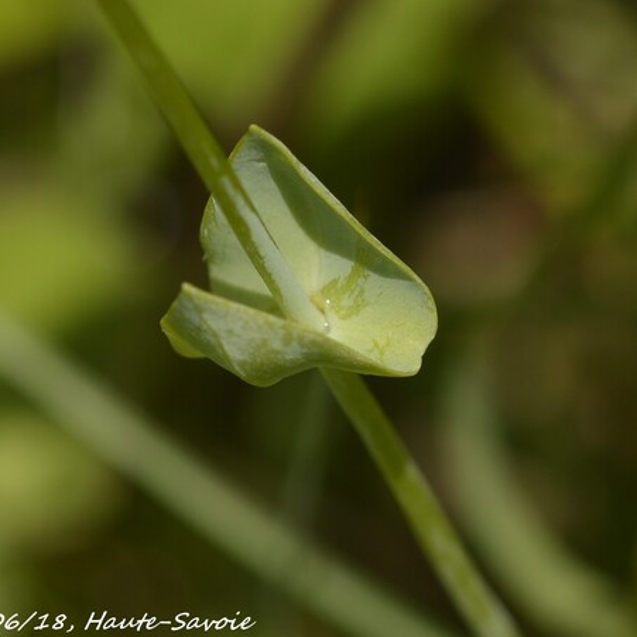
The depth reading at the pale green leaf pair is 157 mm.
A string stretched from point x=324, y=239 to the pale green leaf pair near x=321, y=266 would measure 2 mm.
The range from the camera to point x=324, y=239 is 157 mm.
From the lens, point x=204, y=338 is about 146 mm away.
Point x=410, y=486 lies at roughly 169 mm from the camera.
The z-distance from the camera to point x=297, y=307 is 150 mm.
